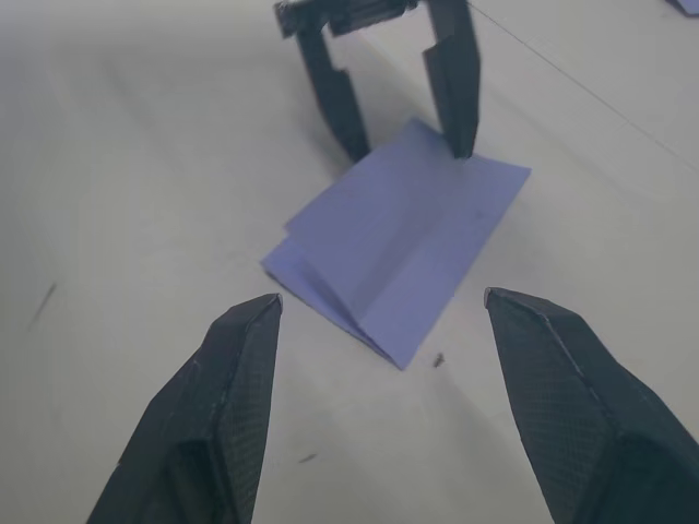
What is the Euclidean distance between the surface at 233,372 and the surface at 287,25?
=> 0.180 m.
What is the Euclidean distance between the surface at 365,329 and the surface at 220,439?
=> 0.115 m.
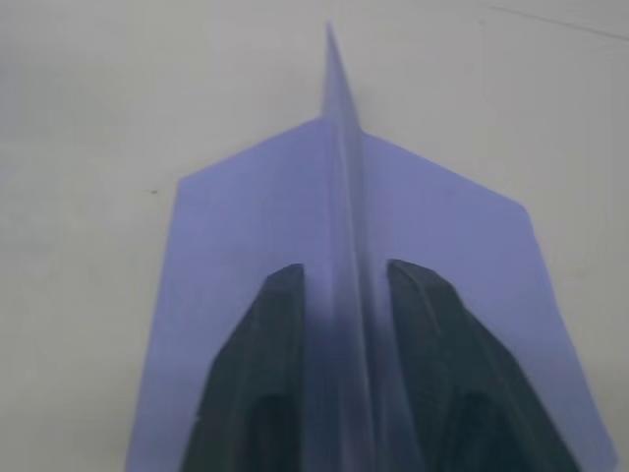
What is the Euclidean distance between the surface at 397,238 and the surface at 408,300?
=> 0.043 m.
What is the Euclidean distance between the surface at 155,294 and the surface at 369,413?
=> 0.064 m.
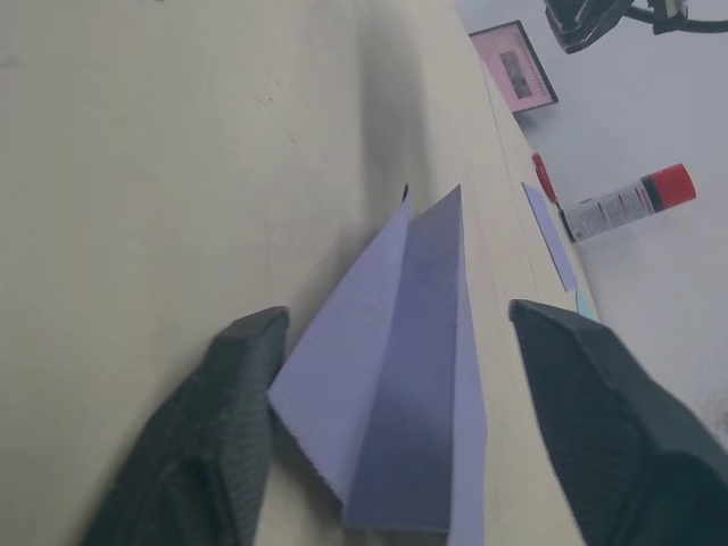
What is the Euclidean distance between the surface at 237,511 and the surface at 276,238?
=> 0.069 m.
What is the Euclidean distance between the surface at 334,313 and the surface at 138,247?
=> 0.052 m.
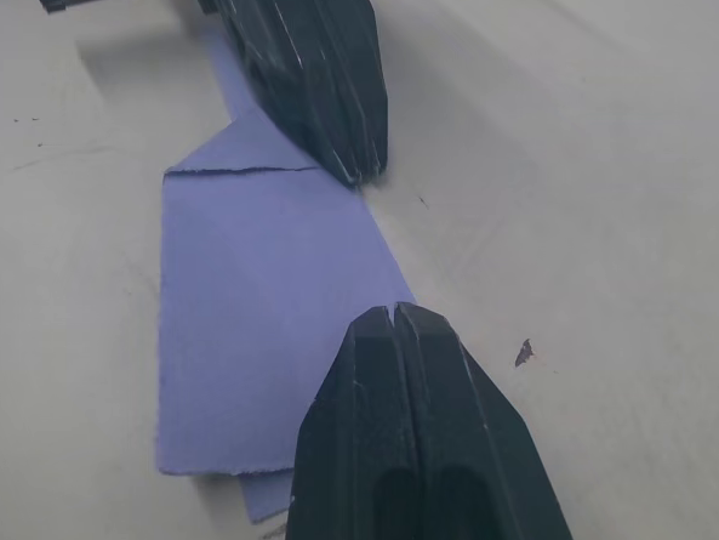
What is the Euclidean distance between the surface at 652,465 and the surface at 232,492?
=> 0.083 m.
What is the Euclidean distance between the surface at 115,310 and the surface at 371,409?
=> 0.072 m.
